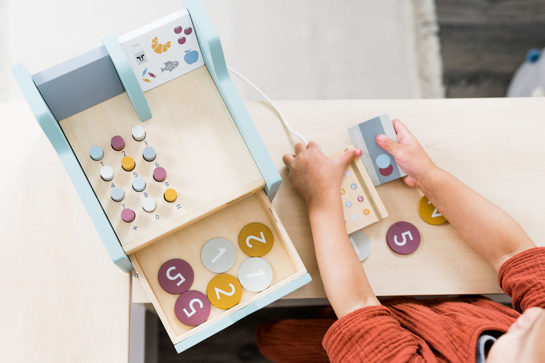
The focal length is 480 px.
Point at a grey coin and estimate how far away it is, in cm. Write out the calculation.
Position in the image: (218, 255)
Opposite edges: (200, 257), (236, 253)
Span in pixels = √((236 − 200)² + (257 − 253)²) = 36 px
Physical span ≈ 3.9 cm
Depth = focal length × physical span / span in pixels = 480 × 3.9 / 36 = 52.0 cm
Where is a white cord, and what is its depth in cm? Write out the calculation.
Position in the image: (269, 103)
Opposite edges: (228, 66), (307, 143)
Span in pixels = √((307 − 228)² + (143 − 66)²) = 110 px
Physical span ≈ 14.1 cm
Depth = focal length × physical span / span in pixels = 480 × 14.1 / 110 = 61.5 cm
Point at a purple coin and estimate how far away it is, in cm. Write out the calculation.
Position in the image: (175, 276)
Opposite edges: (160, 286), (191, 266)
Span in pixels = √((191 − 160)² + (286 − 266)²) = 37 px
Physical span ≈ 3.8 cm
Depth = focal length × physical span / span in pixels = 480 × 3.8 / 37 = 49.3 cm
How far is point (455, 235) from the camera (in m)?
0.595
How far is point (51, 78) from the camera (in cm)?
44.1
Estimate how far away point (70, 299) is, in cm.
54.7
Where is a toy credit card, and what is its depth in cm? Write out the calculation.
Position in the image: (373, 151)
Opposite edges: (367, 120), (386, 181)
Span in pixels = √((386 − 367)² + (181 − 120)²) = 64 px
Physical span ≈ 8.1 cm
Depth = focal length × physical span / span in pixels = 480 × 8.1 / 64 = 60.8 cm
